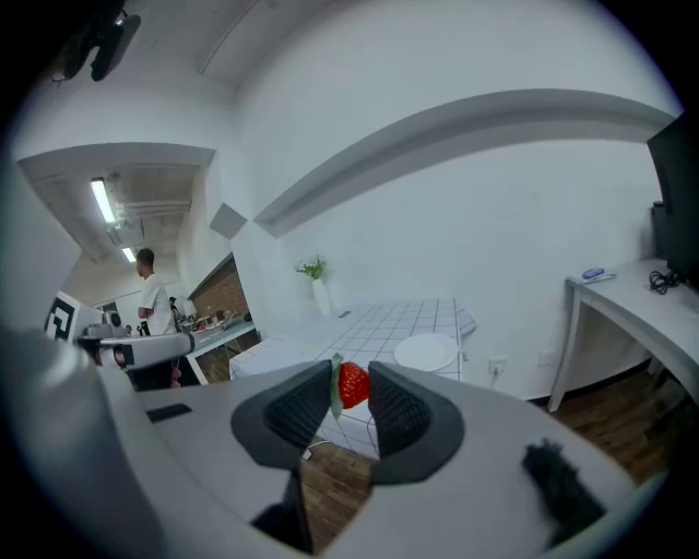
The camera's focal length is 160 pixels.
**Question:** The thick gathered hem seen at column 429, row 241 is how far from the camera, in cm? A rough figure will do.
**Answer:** Thick gathered hem not visible.

**Question:** Work out how far the red strawberry seen at column 352, row 384 is from the camera's viewpoint. Report lengths in cm. A rough figure will do.
**Answer:** About 10 centimeters.

**Question:** 64 centimeters: is point column 289, row 318 farther than that from the camera?
**Answer:** Yep.

**Question:** Point to the white plate, then give the depth in cm.
**Answer:** column 426, row 352, 36 centimeters

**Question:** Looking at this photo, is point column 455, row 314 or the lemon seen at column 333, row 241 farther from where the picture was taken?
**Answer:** Lemon not visible.

**Question:** At which pixel can you see a grid-patterned tablecloth, and how far away, in cm?
**Answer:** column 382, row 328, 57 centimeters

